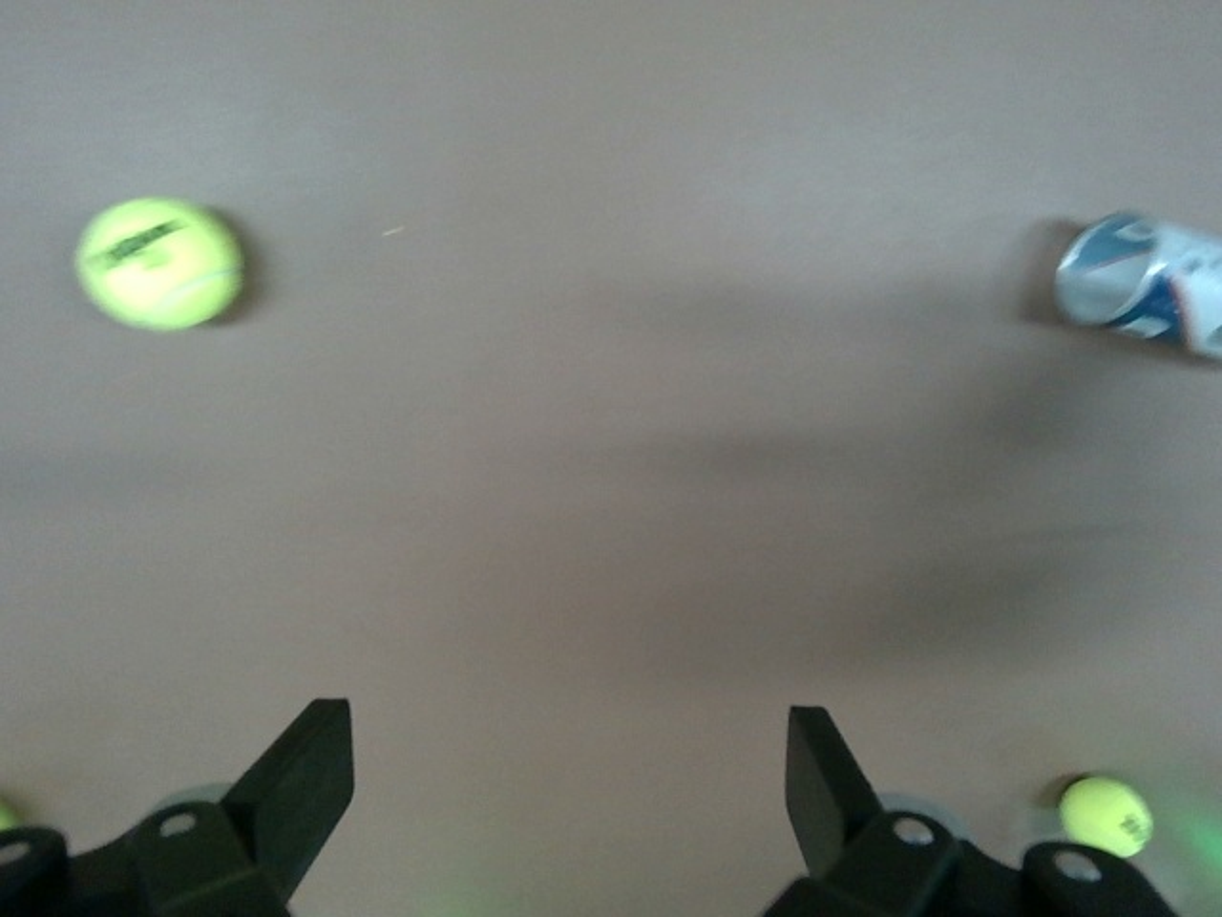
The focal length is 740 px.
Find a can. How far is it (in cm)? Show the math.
Pixel: (1138, 276)
Opposite edges: (1133, 335), (1162, 222)
Apparent size = √((1162 - 1133)² + (335 - 222)²) = 117 px
Physical size ≈ 7.6 cm
Depth = focal length · physical size / apparent size = 740 · 7.6 / 117 = 48.1 cm
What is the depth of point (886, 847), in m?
0.10
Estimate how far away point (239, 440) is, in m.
0.47
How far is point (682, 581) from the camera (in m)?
0.56
